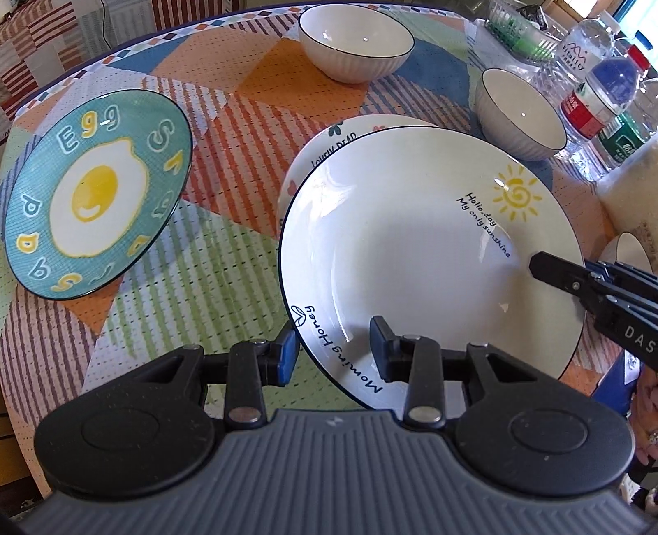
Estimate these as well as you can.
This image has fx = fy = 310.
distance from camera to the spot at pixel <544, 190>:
7 inches
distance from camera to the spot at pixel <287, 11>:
13 inches
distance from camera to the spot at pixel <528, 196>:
7 inches
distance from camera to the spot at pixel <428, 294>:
7 inches
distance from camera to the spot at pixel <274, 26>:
13 inches
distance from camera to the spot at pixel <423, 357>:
4 inches
